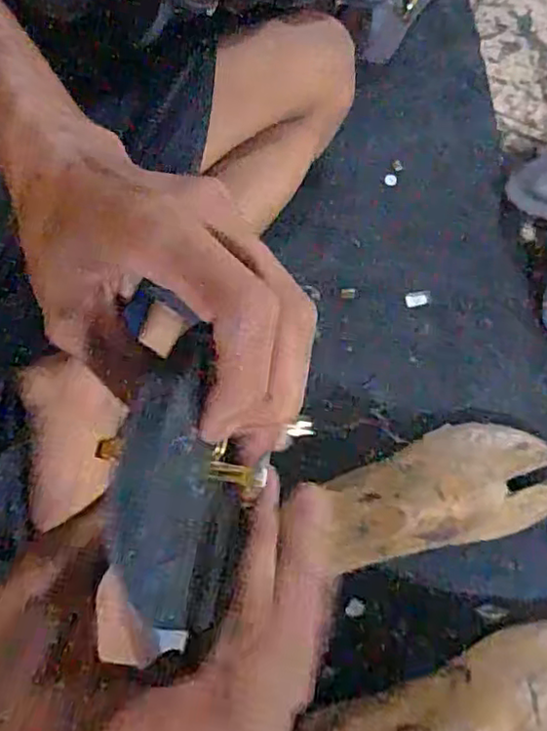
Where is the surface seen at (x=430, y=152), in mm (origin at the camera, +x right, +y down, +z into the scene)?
(159, -217, 588)

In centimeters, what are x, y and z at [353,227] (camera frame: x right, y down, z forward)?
(7.8, -13.9, 58.8)

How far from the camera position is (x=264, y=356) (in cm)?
20.2

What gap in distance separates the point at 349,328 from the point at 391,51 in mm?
300

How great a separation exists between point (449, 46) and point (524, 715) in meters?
0.575

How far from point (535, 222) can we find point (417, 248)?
0.109 meters

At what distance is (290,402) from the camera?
0.215 m

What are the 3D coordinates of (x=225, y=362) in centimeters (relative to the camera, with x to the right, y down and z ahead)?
(-1.5, -0.5, 19.8)

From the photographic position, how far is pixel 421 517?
1.551ft

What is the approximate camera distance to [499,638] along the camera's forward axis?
51.5cm

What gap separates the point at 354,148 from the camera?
0.586 metres

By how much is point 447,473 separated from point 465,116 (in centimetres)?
35.0

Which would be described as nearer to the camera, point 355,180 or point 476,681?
point 476,681

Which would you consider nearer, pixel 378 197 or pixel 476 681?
pixel 476 681

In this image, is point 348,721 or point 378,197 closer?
point 348,721

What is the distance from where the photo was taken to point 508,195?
22.47 inches

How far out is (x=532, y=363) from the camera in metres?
0.569

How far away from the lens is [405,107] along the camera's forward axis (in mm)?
595

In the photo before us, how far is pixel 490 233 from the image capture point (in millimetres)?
575

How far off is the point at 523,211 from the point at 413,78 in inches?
7.12
